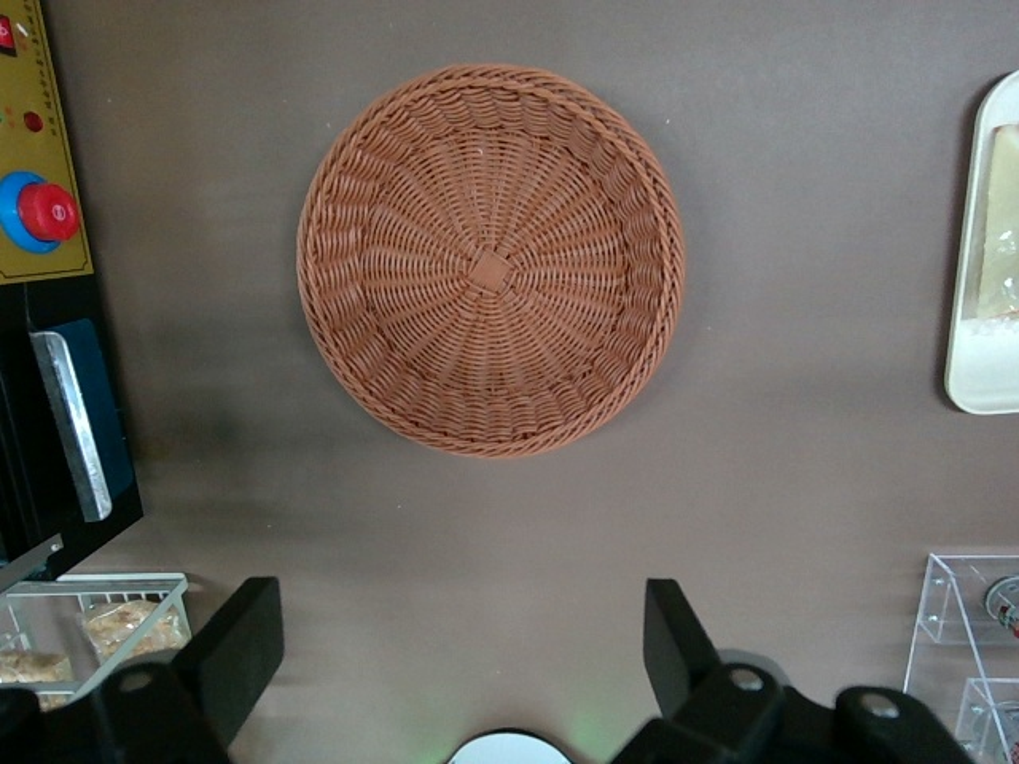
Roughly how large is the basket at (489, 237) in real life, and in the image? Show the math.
Physical span ~ 28.8 cm
Edge pixels: (491, 66), (491, 456)
Span in the image = 456 - 66 = 390 px
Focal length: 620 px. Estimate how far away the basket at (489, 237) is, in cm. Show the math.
Depth = focal length * physical span / span in the image = 620 * 28.8 / 390 = 45.8 cm
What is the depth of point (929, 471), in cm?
54.2
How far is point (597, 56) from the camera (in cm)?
46.0
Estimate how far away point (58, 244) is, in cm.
47.3
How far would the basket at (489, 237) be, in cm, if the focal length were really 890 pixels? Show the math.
Depth = focal length * physical span / span in the image = 890 * 28.8 / 390 = 65.7 cm
